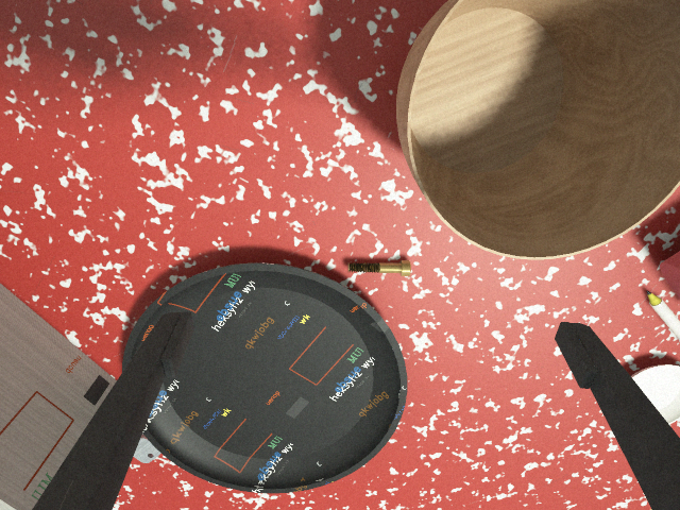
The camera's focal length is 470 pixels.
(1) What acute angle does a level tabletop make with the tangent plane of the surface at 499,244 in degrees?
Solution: 90 deg.
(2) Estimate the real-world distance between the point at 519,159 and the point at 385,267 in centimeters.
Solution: 9.1 centimetres.
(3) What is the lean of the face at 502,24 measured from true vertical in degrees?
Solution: 90 deg.
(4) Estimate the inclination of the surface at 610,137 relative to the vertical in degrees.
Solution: 7 deg.
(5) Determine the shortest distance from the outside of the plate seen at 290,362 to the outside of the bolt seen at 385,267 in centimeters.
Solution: 0.8 centimetres.
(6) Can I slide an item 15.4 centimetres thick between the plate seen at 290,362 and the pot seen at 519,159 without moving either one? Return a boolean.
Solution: False
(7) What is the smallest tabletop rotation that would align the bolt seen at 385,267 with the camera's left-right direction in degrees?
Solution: 1 deg.
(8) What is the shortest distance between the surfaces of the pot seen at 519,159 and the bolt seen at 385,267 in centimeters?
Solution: 5.2 centimetres.
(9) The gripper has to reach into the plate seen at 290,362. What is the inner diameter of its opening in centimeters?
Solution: 16.6 centimetres.
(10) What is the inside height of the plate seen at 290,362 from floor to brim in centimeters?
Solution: 1.1 centimetres.
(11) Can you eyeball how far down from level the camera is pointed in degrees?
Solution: 67 deg.
